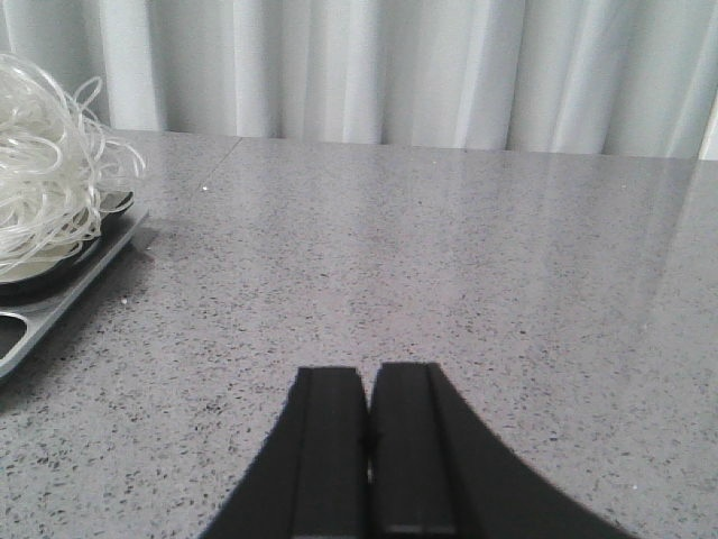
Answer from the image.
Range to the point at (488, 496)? That's 6.8 centimetres.
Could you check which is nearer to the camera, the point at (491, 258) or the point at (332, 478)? The point at (332, 478) is closer to the camera.
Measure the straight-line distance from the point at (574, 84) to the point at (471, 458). It's about 67.4 centimetres.
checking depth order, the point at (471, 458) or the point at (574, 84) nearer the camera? The point at (471, 458) sits closer.
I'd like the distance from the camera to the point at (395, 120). Somewhere near 69.1 centimetres.
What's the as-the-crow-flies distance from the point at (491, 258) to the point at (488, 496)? Roughly 33.6 centimetres in a straight line.
